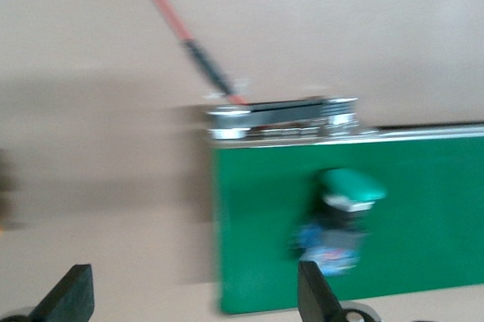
With respect to the fingers, the green button at [347, 182] is located on the right.
Moving straight along its axis, the tool tip reaches the level of the green button at [347, 182] after 10 cm.
